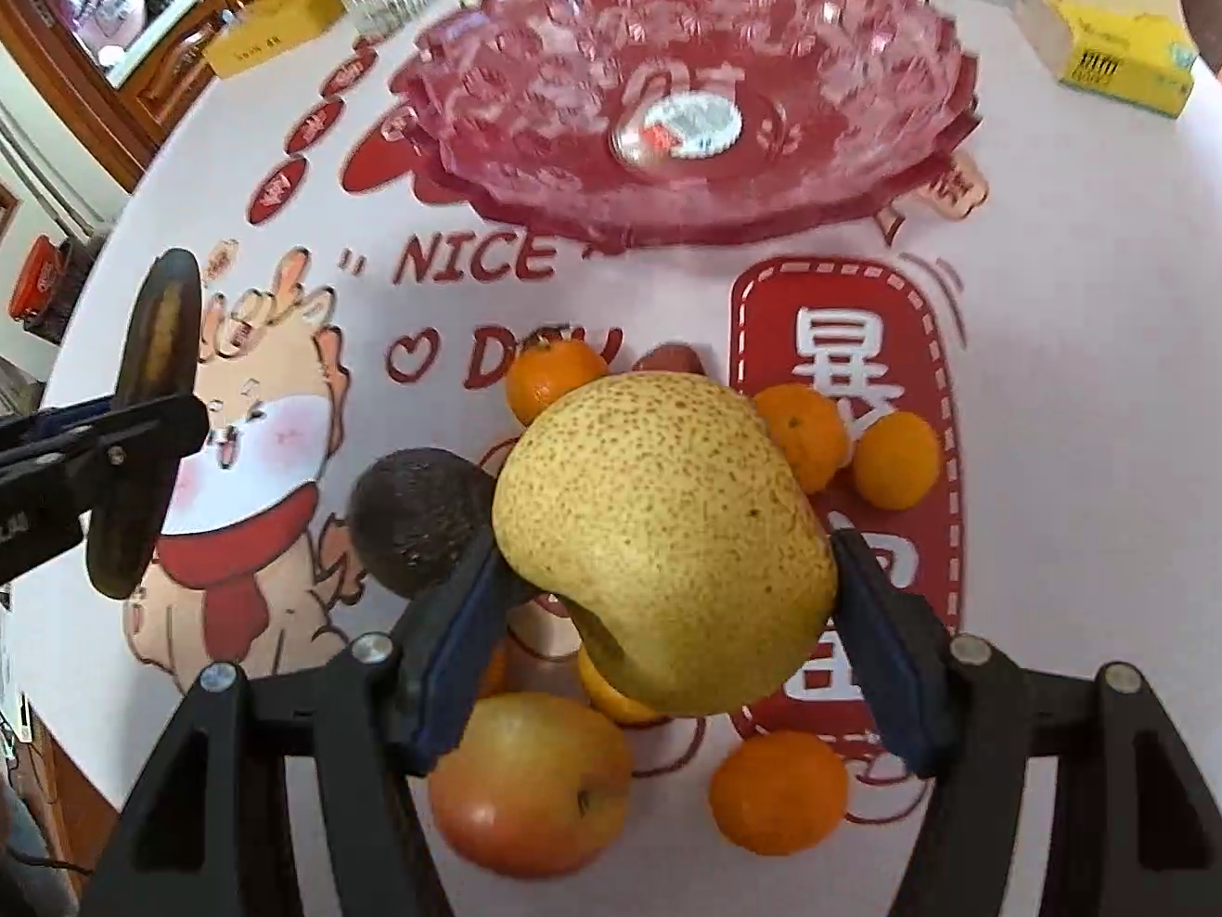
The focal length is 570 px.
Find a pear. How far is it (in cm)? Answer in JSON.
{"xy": [649, 499], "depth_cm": 9.1}
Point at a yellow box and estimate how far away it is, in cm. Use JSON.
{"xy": [304, 9], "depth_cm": 38.9}
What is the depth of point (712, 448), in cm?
9.6
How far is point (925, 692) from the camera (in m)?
0.067
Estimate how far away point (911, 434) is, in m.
0.186
